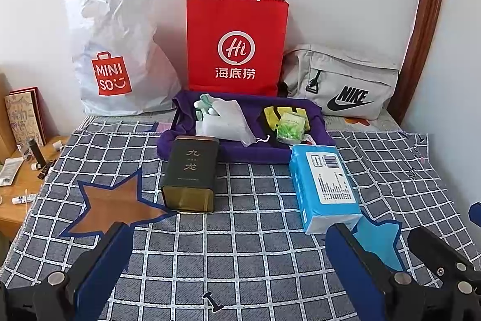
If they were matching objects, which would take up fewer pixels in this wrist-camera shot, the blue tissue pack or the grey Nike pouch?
the grey Nike pouch

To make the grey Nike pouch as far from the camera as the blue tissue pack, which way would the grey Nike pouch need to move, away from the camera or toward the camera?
toward the camera

